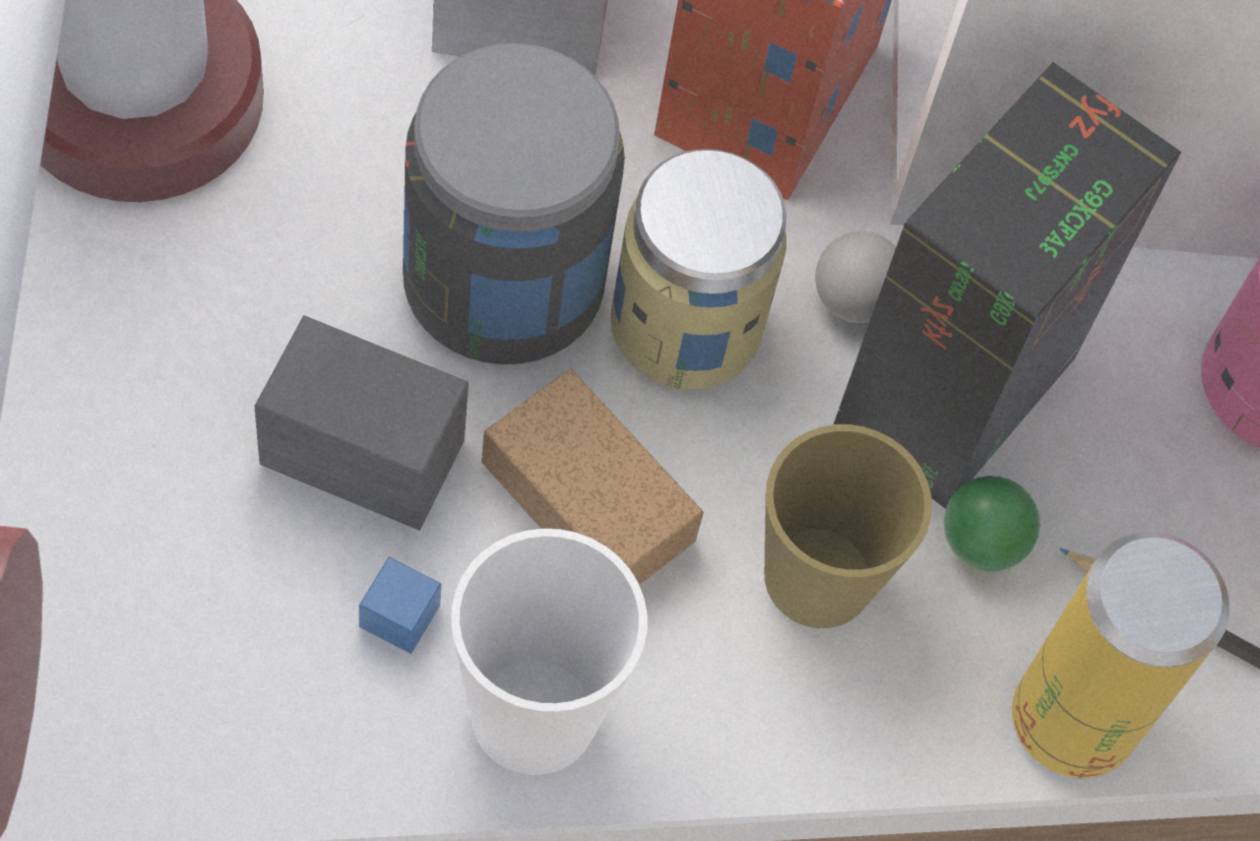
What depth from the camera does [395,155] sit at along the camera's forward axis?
115.9 centimetres

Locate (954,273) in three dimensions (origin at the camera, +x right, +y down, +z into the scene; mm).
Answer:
(121, -55, 969)

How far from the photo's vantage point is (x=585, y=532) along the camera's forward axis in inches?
41.36

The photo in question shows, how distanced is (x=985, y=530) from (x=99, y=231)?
401mm

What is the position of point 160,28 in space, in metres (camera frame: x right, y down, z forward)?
(-0.192, -0.160, 1.065)

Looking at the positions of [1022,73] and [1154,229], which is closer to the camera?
[1022,73]

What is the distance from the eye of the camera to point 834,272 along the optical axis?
1.114m

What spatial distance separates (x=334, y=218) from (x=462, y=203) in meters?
0.147

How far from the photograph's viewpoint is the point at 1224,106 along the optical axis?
106.9cm

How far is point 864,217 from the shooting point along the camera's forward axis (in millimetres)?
1166

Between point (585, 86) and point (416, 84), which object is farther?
point (416, 84)

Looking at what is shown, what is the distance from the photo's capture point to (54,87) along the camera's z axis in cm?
111.8

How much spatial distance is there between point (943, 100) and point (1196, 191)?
13.1cm

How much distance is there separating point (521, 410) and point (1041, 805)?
265mm

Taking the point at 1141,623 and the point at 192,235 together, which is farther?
the point at 192,235

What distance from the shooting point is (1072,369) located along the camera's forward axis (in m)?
1.141

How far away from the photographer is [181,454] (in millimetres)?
1085
